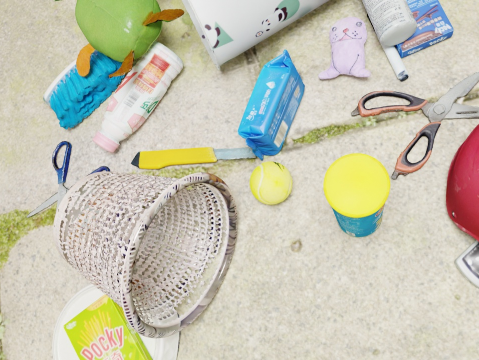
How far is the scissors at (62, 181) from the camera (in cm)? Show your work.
Opposite edges: (26, 217), (107, 166)
Real size parallel to the image plane: about 16.5 cm
Size in pixels = sqrt((107 - 26)^2 + (217 - 166)^2) = 96 px
Focal length: about 460 px
Distance from the camera = focal length * real size / size in pixels = 460 * 16.5 / 96 = 79.1 cm
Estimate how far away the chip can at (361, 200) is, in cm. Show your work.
Opposite edges: (356, 153), (356, 236)
Real size parallel to the image plane: about 10.7 cm
Size in pixels = 236 - 153 = 83 px
Distance from the camera = focal length * real size / size in pixels = 460 * 10.7 / 83 = 59.3 cm
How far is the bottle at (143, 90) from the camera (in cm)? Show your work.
Opposite edges: (170, 50), (101, 147)
Real size parallel to the image plane: about 20.2 cm
Size in pixels = sqrt((170 - 101)^2 + (147 - 50)^2) = 119 px
Distance from the camera = focal length * real size / size in pixels = 460 * 20.2 / 119 = 78.1 cm
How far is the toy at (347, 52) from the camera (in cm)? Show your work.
Opposite edges: (349, 16), (349, 75)
Real size parallel to the image plane: about 9.4 cm
Size in pixels = 75 - 16 = 59 px
Distance from the camera = focal length * real size / size in pixels = 460 * 9.4 / 59 = 73.3 cm
